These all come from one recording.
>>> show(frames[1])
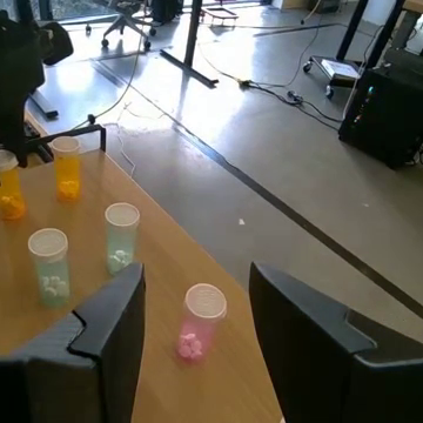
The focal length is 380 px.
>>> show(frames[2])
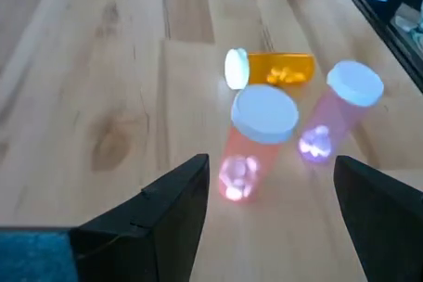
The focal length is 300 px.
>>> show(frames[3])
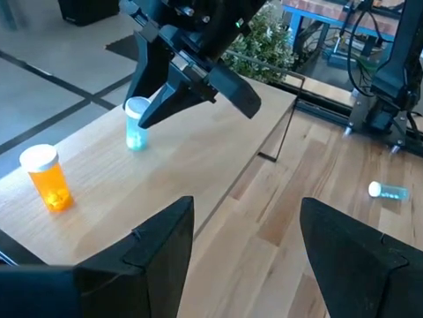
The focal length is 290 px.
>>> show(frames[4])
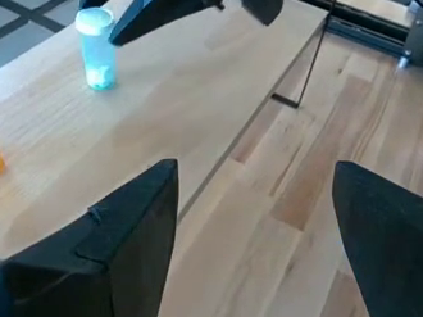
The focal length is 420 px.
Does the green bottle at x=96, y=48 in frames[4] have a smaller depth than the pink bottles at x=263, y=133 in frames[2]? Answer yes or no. No.
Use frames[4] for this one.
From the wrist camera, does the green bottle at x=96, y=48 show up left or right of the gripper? left
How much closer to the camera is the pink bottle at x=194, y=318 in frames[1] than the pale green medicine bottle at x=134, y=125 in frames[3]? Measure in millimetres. 78
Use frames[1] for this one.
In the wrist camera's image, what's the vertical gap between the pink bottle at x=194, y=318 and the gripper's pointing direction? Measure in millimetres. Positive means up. -89
